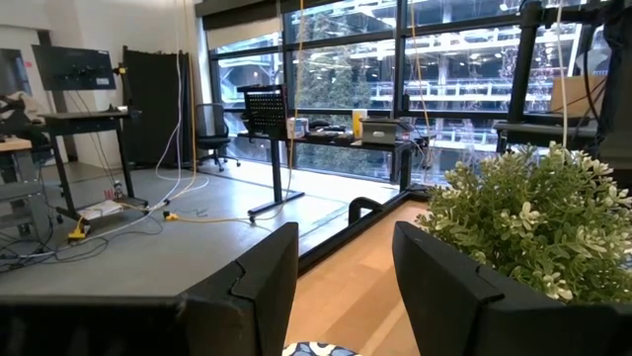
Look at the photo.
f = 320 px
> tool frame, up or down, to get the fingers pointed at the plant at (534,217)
It's down.
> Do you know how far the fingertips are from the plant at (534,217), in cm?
That's about 18.4 centimeters.
